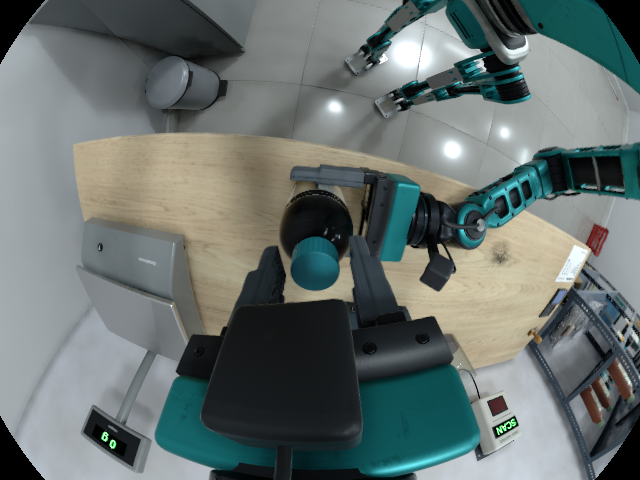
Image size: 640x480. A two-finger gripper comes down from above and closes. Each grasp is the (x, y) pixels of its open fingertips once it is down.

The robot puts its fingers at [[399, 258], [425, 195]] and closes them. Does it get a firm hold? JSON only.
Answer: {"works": false, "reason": "misses"}

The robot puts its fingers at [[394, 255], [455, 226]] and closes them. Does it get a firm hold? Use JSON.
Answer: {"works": false, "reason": "misses"}

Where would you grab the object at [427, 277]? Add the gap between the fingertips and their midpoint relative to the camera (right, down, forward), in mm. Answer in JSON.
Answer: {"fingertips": [[407, 279], [453, 244]], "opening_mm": 57, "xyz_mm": [106, 22, 192]}

